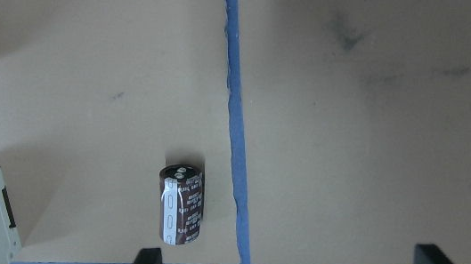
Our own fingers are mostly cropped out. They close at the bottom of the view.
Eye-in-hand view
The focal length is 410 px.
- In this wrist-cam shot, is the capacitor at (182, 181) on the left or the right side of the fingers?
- Left.
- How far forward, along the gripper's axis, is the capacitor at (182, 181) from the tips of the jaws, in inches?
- Approximately 4.9 in.
